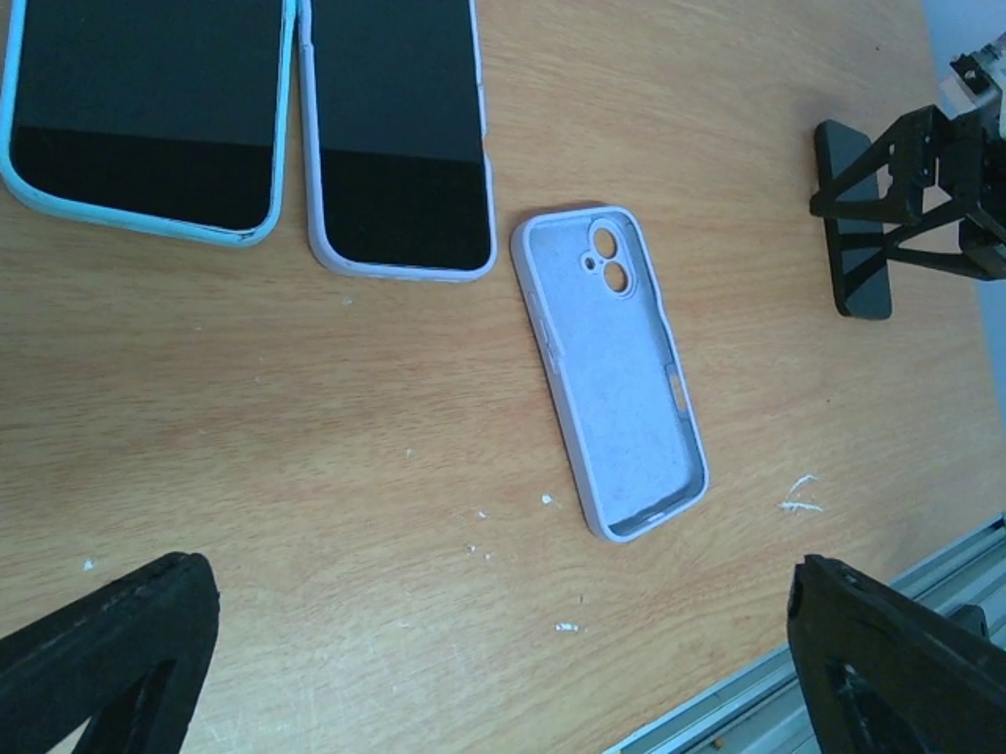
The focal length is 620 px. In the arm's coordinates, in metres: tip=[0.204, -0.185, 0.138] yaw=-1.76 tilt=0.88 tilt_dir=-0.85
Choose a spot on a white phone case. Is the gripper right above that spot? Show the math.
White phone case: at (330, 258)
Spot straight below the gripper: (264, 537)
Offset right in the picture ≈ 0.011 m
Offset up in the picture ≈ 0.095 m
Picture right, in the arm's axes = (cos(yaw), sin(yaw)) = (cos(-1.76), sin(-1.76)) = (-0.188, -0.982)
Picture up, in the arm's axes = (-sin(yaw), cos(yaw)) = (0.982, -0.188)
Move = offset right × picture right + offset up × picture up = 0.011 × (-0.188, -0.982) + 0.095 × (0.982, -0.188) = (0.091, -0.029) m
Goal = tip + move = (0.204, -0.185) + (0.091, -0.029) = (0.295, -0.214) m
Distance to move = √(0.091² + (-0.029)²) = 0.096 m
Lined up (within 0.02 m)? 0.096 ≥ 0.02, so no
